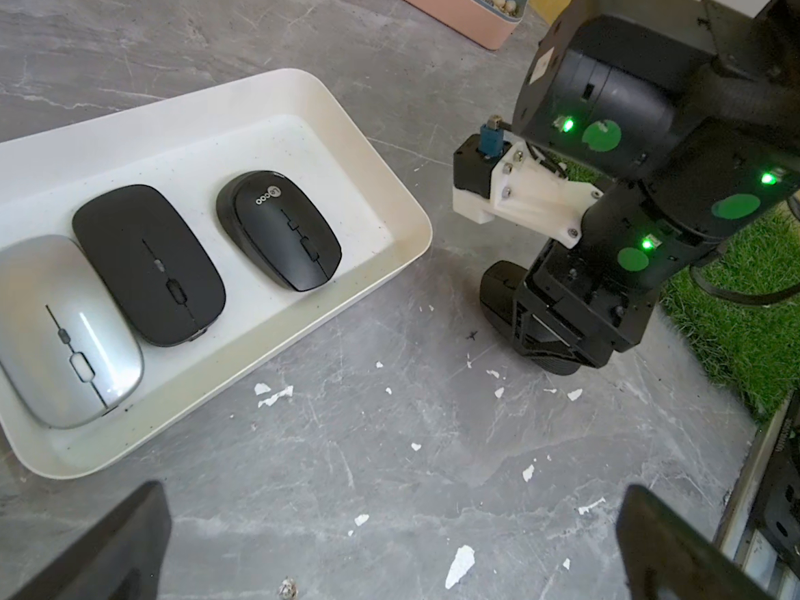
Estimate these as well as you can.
Operator: I'm curious how long the white mouse at <56, 328> is. Measure in inches.
Robot: 4.2
